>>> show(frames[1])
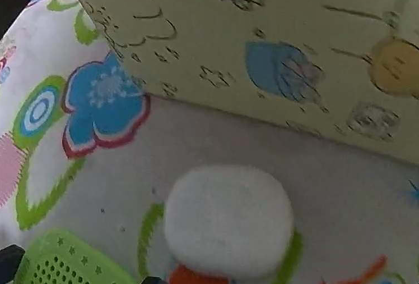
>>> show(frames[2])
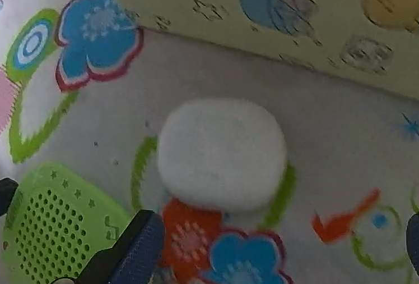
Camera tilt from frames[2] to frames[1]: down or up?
up
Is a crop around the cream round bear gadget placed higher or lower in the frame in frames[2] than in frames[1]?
higher
